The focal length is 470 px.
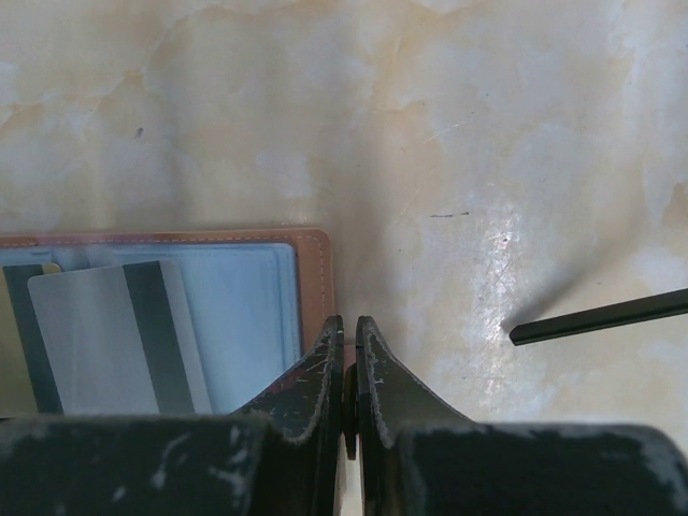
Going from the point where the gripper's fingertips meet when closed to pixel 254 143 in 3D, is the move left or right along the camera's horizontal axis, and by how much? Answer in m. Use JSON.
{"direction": "left", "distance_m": 0.032}

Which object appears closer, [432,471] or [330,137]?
[432,471]

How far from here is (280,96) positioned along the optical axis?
14.8 centimetres

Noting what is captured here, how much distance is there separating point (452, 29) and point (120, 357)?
0.154m

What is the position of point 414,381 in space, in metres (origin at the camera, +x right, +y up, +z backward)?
(0.014, -0.025, -0.092)

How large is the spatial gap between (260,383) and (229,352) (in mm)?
15

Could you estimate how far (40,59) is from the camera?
153 millimetres

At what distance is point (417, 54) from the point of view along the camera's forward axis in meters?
0.142

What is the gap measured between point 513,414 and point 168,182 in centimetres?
14.3

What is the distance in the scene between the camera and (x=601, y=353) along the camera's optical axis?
154 mm

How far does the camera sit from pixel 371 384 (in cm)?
9.0

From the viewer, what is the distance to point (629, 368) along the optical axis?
154mm

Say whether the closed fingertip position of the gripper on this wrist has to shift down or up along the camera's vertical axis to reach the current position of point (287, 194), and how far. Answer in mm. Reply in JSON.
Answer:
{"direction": "up", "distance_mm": 42}

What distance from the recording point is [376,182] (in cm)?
15.0

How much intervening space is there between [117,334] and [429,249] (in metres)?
0.111

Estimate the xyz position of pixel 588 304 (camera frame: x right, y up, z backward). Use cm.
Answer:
(8.2, -1.6, -15.1)

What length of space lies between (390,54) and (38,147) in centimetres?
12.0

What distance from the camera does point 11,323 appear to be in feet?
0.553

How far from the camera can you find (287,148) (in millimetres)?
151

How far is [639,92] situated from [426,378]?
114 mm

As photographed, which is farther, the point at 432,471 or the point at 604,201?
the point at 604,201

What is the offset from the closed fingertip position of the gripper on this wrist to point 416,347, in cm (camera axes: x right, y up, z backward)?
(2.2, -1.0, -1.1)

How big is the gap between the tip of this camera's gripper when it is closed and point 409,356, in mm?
26

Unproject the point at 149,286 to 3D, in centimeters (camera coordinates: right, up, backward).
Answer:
(-6.6, -1.0, -16.1)
